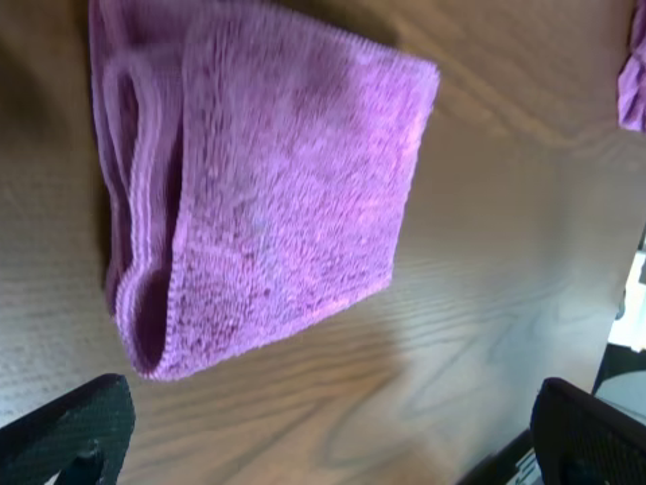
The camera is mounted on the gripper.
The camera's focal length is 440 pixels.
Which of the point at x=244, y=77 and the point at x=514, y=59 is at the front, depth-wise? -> the point at x=244, y=77
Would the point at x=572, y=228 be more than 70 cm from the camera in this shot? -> no
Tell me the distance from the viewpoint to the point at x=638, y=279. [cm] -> approximately 106.8 cm
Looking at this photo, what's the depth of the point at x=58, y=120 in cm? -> approximately 13.6 cm
